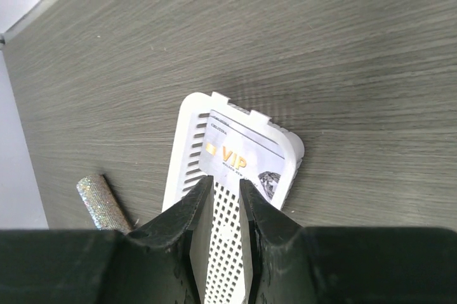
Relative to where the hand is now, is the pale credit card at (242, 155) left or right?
right
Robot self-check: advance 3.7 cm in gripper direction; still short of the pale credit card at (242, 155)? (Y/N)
Y
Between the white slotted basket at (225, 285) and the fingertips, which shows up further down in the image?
the white slotted basket at (225, 285)
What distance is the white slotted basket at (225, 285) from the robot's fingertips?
0.191 m
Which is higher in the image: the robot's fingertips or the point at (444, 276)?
the robot's fingertips
